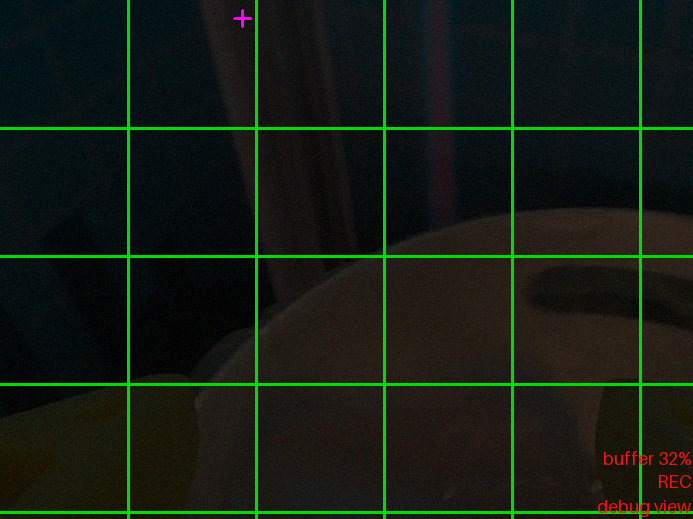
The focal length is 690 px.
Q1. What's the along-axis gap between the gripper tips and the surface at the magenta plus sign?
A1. 24.5 centimeters

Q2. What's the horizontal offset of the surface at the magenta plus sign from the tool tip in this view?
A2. left by 7.2 centimeters

